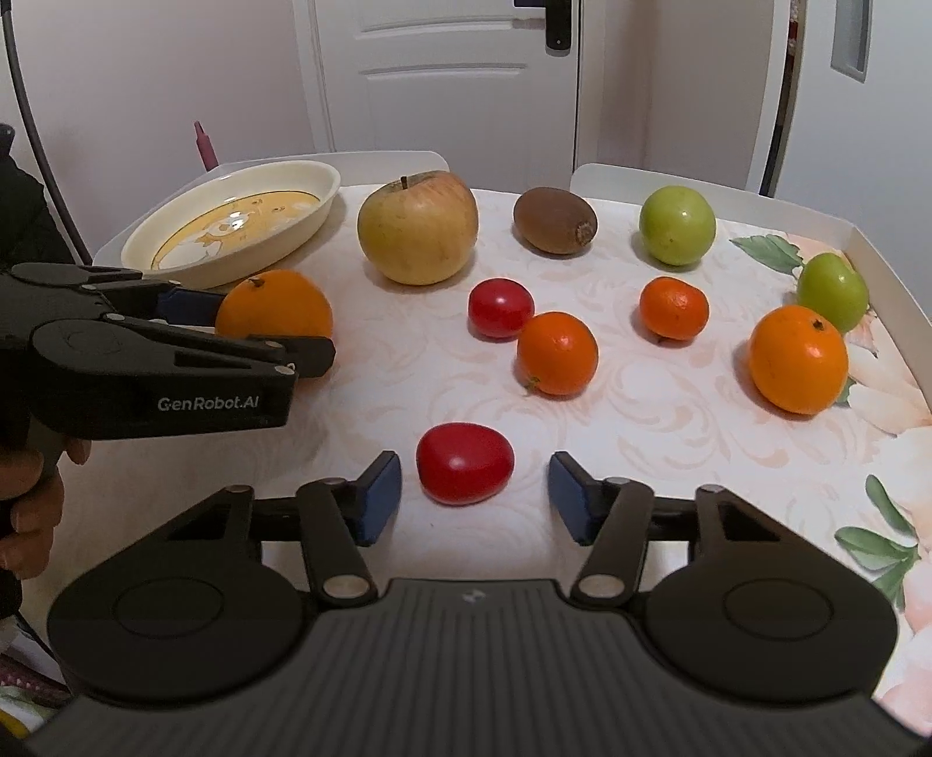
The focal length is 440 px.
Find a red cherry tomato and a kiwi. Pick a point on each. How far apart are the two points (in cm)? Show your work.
Red cherry tomato: at (464, 461), depth: about 14.7 cm
Kiwi: at (558, 222), depth: about 26.3 cm
Offset across the image: about 13.6 cm
Depth offset = 26.3 - 14.7 = 11.6 cm
Distance = sqrt(offset across the image^2 + depth offset^2) = sqrt(13.6^2 + 11.6^2) = 17.9 cm
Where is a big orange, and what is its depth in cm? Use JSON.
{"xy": [797, 356], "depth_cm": 15.9}
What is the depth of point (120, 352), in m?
0.092
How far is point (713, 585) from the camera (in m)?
0.052
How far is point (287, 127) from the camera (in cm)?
107.1
